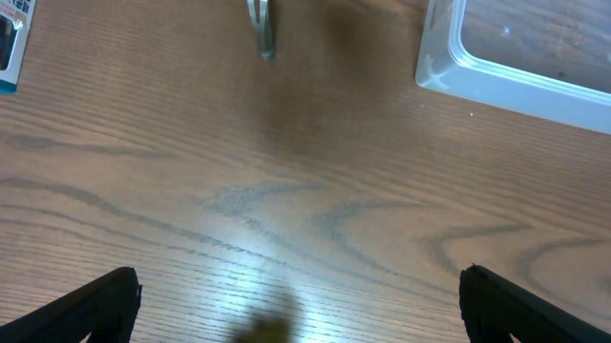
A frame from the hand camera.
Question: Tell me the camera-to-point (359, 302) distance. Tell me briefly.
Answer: Around 0.306 metres.

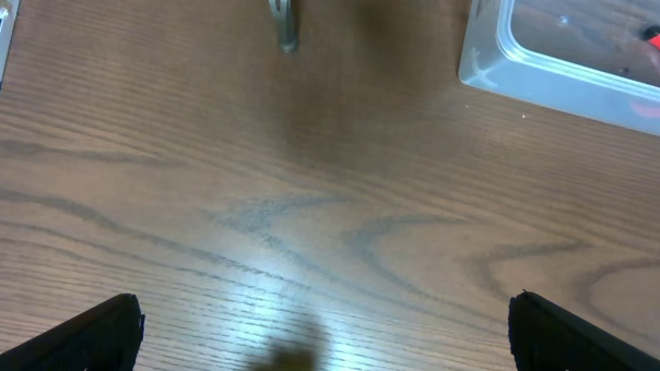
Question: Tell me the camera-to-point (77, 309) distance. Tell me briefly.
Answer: Around 0.294 metres.

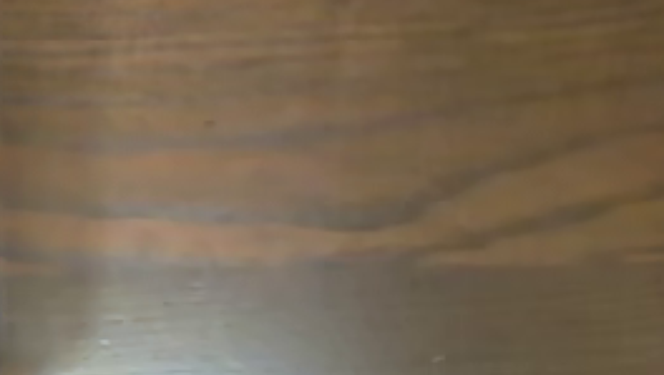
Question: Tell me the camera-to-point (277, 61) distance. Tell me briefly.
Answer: Around 0.309 metres.

